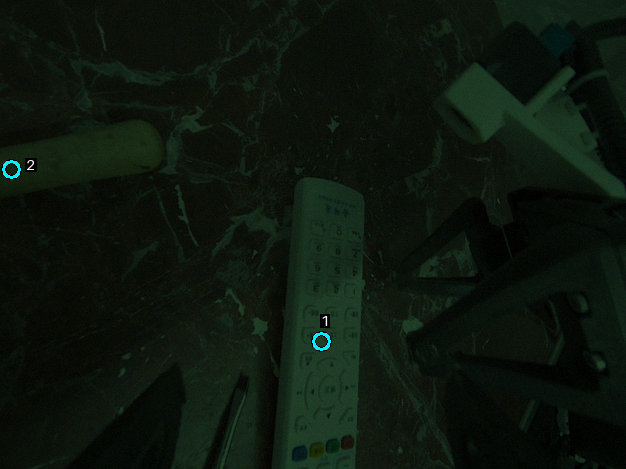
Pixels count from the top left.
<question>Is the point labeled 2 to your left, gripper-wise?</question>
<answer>Yes</answer>
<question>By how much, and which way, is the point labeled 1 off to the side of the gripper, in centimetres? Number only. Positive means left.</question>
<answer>-0.7</answer>
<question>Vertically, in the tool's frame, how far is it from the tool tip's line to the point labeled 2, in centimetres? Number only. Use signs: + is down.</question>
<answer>-4.3</answer>
